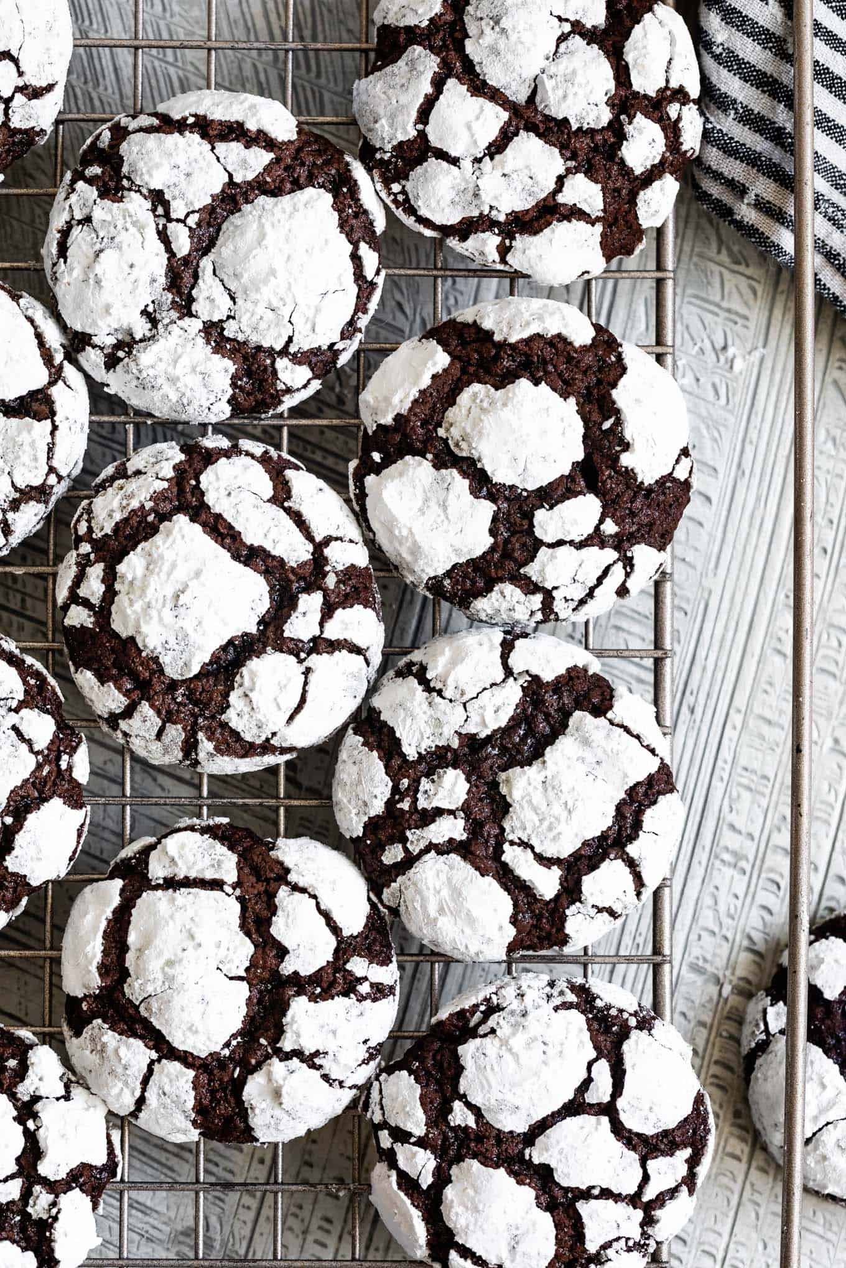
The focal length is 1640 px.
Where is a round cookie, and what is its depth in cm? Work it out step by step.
Pixel: (507, 797)
Edges: (353, 723), (665, 870)
Apparent span = √((665 - 353)² + (870 - 723)²) = 345 px
Actual span ≈ 5.7 cm
Distance = focal length × actual span / apparent span = 1640 × 5.7 / 345 = 27.1 cm
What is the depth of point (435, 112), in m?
0.271
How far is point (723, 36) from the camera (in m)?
0.295
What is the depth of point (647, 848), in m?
0.272
